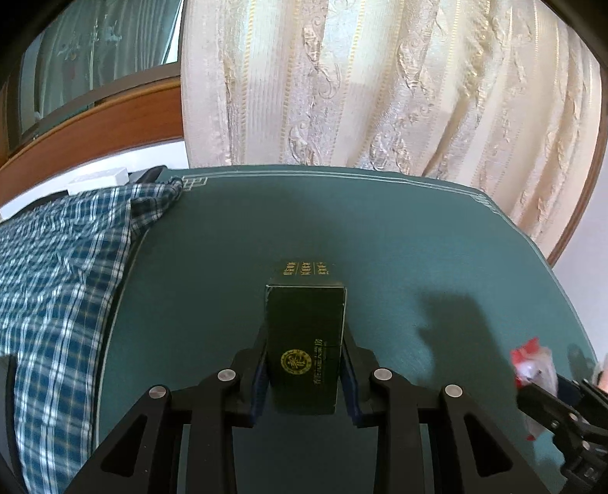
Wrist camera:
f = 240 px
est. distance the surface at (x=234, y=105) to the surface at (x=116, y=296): 13.1 inches.
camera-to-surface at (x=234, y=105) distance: 13.2 inches.
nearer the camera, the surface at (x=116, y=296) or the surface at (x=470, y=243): The surface at (x=116, y=296).
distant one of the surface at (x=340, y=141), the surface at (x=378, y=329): The surface at (x=340, y=141).
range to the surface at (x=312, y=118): 14.8 inches.
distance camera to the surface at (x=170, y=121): 13.1 inches.
